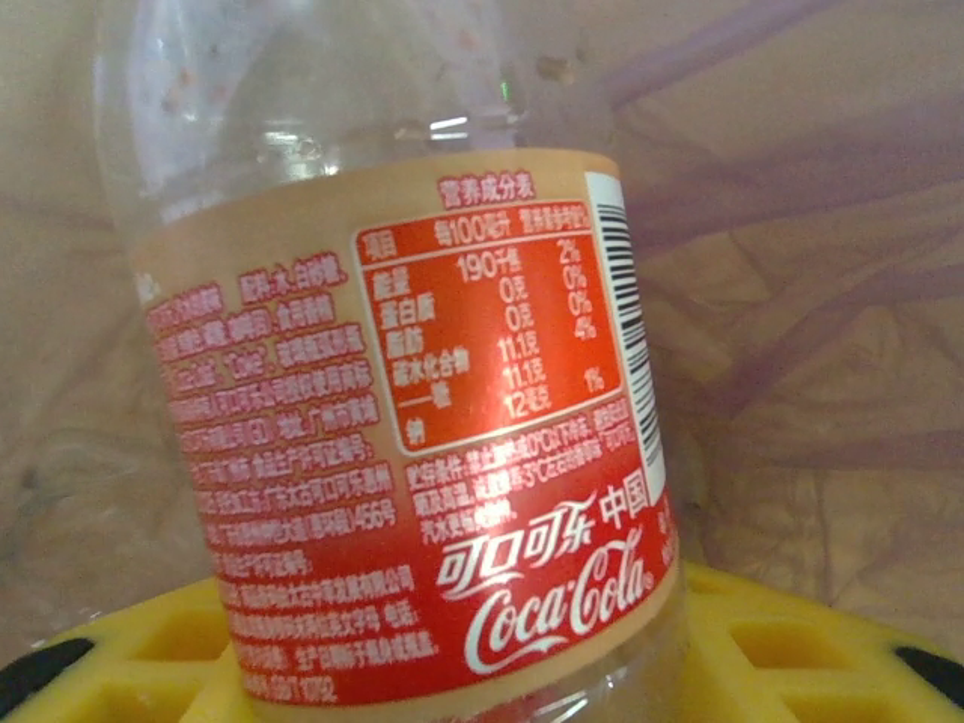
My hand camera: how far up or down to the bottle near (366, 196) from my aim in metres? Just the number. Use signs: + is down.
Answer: -0.061
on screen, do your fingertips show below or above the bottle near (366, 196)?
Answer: below
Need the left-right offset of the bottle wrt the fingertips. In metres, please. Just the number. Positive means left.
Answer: +0.010
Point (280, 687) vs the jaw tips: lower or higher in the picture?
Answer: lower
